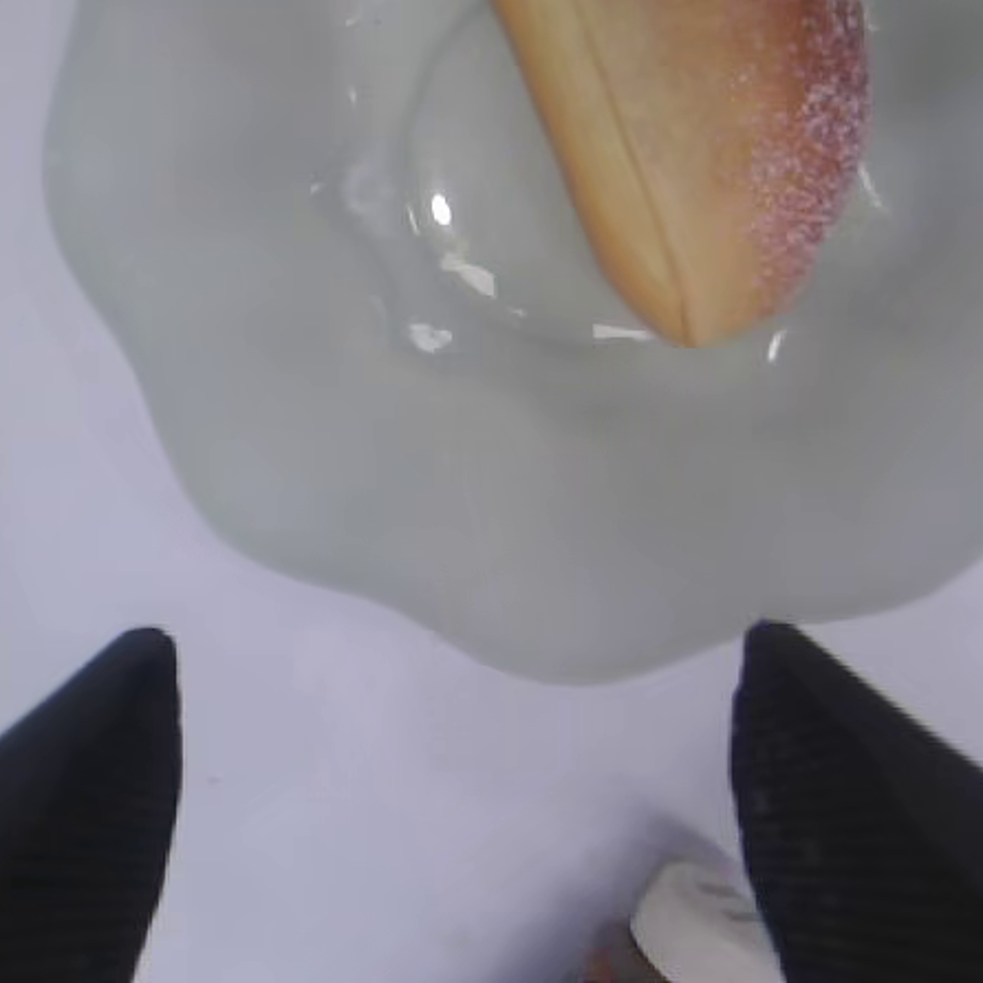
The side of the gripper that the bread near 690,56 is on is the right.
Aligning the fingers with the plate near 314,221, as seen in the wrist camera, takes a vertical move of 2.6cm up.
With respect to the gripper tips, the lateral displacement of the plate near 314,221 is 3.1cm to the left.
Relative to the camera, the bread near 690,56 sits at a depth of 18.9cm.
The depth at the plate near 314,221 is 24.7cm.
